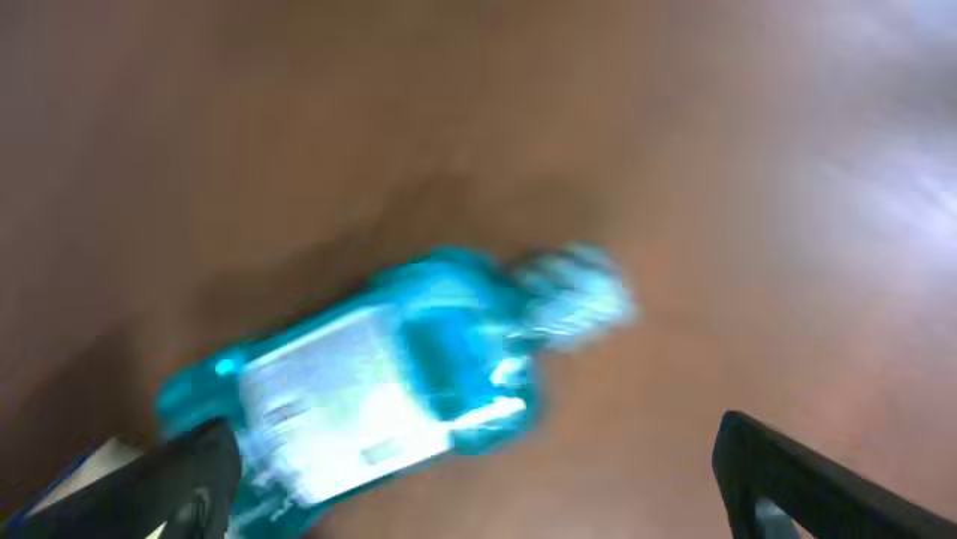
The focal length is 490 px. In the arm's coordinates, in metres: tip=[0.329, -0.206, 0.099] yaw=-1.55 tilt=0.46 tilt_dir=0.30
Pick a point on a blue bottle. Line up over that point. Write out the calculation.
Blue bottle: pixel (394, 382)
Where the gripper would land: (505, 365)
Gap right in the picture ≈ -0.039 m
Gap up in the picture ≈ -0.007 m
Picture right, in the arm's axes = (cos(yaw), sin(yaw)) = (cos(-1.55), sin(-1.55)) = (0.021, -1.000)
Picture up, in the arm's axes = (-sin(yaw), cos(yaw)) = (1.000, 0.021)
Move = gap right * picture right + gap up * picture up = -0.039 * (0.021, -1.000) + (-0.007) * (1.000, 0.021) = (-0.008, 0.039) m
New position = tip + move = (0.329, -0.206) + (-0.008, 0.039) = (0.321, -0.167) m
Length of the move = sqrt((-0.008)^2 + 0.039^2) = 0.040 m
Lined up to begin with (within 0.02 m)? 0.040 >= 0.02, so no
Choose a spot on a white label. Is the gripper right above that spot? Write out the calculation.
White label: pixel (344, 421)
Where the gripper would land: (505, 365)
Gap right in the picture ≈ -0.057 m
Gap up in the picture ≈ -0.022 m
Picture right, in the arm's axes = (cos(yaw), sin(yaw)) = (cos(-1.55), sin(-1.55)) = (0.021, -1.000)
Picture up, in the arm's axes = (-sin(yaw), cos(yaw)) = (1.000, 0.021)
Move = gap right * picture right + gap up * picture up = -0.057 * (0.021, -1.000) + (-0.022) * (1.000, 0.021) = (-0.023, 0.057) m
New position = tip + move = (0.329, -0.206) + (-0.023, 0.057) = (0.306, -0.149) m
Length of the move = sqrt((-0.023)^2 + 0.057^2) = 0.061 m
Lined up (within 0.02 m)? 0.061 >= 0.02, so no
